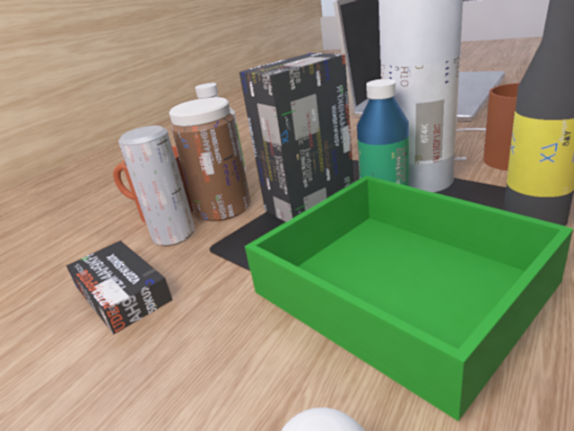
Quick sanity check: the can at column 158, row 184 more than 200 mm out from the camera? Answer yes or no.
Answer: yes
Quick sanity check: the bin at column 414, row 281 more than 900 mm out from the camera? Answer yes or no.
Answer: no
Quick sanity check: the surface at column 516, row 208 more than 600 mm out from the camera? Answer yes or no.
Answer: no
